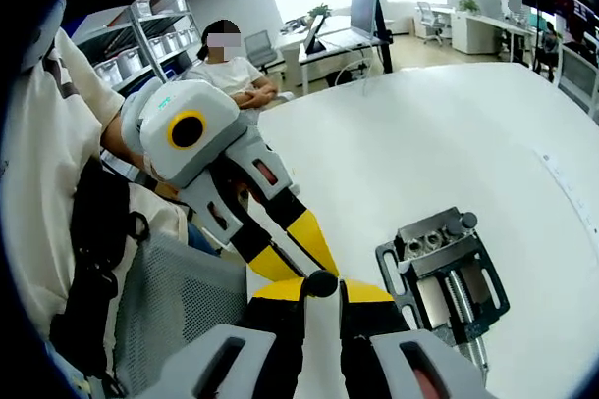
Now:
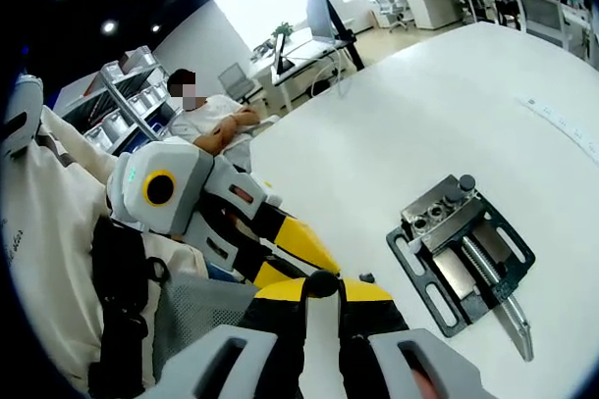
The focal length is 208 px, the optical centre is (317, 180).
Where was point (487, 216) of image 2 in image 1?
[477, 256]
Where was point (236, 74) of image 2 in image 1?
[262, 42]
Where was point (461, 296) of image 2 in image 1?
[433, 325]
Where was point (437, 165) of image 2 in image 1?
[442, 191]
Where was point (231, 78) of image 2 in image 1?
[256, 44]
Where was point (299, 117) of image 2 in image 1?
[316, 101]
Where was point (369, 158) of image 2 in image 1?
[378, 164]
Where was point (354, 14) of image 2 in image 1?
[395, 16]
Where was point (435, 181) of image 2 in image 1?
[437, 209]
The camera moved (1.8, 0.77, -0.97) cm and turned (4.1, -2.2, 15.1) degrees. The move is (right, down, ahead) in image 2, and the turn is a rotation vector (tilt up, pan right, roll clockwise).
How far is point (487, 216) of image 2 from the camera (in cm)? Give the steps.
In image 1: (477, 256)
Lens distortion: too large to triangulate
Depth by eye ≈ 18.6 cm
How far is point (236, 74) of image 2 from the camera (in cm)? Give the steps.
In image 1: (262, 42)
Lens distortion: too large to triangulate
Depth by eye ≈ 295.7 cm
